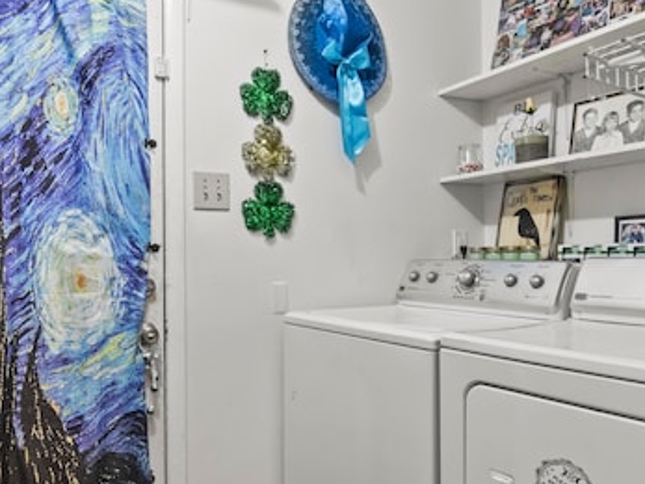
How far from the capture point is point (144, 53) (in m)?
1.74

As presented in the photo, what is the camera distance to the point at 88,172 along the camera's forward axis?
63.4 inches

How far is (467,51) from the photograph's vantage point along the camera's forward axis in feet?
8.36

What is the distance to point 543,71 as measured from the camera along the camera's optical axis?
7.28 ft

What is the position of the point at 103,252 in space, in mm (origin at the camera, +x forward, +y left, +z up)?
(1625, 663, -32)

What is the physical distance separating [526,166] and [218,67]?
1183mm

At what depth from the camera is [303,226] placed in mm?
2057

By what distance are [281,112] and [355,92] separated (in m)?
0.31

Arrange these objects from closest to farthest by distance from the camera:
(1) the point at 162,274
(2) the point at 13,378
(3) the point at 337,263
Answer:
(2) the point at 13,378, (1) the point at 162,274, (3) the point at 337,263

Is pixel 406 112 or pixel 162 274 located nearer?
pixel 162 274

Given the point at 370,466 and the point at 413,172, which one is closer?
the point at 370,466

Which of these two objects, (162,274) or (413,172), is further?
(413,172)

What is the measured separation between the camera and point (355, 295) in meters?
2.17

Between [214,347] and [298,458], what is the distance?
468 mm

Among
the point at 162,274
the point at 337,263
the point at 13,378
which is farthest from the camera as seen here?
the point at 337,263

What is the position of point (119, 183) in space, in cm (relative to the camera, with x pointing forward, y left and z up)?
(166, 62, 18)

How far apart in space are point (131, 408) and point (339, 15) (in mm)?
1559

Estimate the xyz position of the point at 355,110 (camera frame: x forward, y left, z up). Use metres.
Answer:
(2.11, -0.12, 0.49)

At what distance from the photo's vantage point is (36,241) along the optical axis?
1523 millimetres

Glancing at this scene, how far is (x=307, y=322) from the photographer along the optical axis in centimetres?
182

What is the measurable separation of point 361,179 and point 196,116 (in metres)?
0.70

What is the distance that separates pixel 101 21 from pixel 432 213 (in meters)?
1.46

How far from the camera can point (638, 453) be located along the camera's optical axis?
40.8 inches
